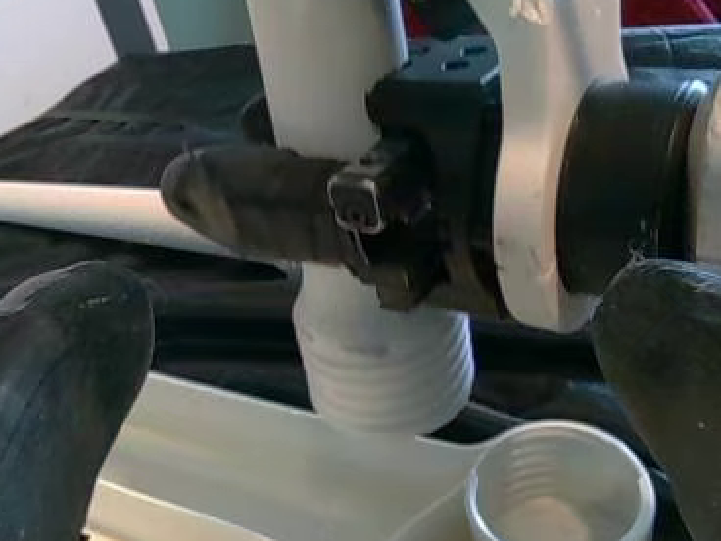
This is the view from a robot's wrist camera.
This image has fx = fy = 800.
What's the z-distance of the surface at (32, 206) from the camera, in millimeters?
582 millimeters
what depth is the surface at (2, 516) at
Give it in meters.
0.064 meters
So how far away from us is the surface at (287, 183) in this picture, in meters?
0.183 meters
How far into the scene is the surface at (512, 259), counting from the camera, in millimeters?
163 millimeters
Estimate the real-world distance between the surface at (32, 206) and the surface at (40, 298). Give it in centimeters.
54.9 centimeters
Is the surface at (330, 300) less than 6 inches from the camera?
No
